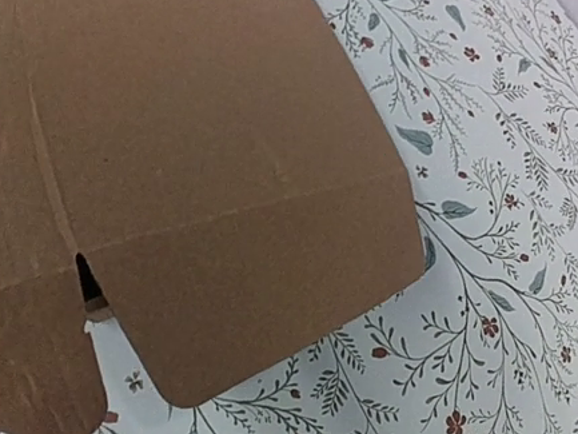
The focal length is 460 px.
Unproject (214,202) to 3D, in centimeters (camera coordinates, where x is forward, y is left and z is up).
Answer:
(16.0, 2.6, 0.5)

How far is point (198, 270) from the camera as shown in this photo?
0.149 meters

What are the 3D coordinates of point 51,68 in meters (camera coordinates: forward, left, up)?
(0.139, 0.083, 0.052)

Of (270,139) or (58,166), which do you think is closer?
(58,166)

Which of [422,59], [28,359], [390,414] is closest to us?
[28,359]

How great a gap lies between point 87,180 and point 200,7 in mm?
106

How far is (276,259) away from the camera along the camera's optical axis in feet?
0.562

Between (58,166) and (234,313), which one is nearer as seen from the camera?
(58,166)

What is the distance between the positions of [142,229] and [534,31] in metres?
0.476

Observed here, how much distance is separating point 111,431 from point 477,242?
0.278m

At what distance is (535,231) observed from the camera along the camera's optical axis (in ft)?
1.119

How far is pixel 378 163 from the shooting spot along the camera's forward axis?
0.754 ft

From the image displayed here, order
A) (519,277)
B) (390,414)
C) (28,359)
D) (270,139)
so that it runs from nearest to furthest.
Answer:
1. (28,359)
2. (270,139)
3. (390,414)
4. (519,277)

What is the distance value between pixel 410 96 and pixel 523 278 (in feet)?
0.556

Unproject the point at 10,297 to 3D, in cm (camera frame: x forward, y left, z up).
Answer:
(10.8, 7.7, -2.1)

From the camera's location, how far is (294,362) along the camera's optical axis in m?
0.261

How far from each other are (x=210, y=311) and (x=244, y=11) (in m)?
0.147

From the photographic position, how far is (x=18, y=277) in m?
0.110

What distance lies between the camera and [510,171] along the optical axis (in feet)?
1.152

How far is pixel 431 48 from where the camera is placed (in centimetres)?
36.5

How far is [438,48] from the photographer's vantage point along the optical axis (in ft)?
1.204

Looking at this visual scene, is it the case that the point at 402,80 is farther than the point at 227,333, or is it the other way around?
the point at 402,80

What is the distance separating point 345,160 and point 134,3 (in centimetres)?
12.0
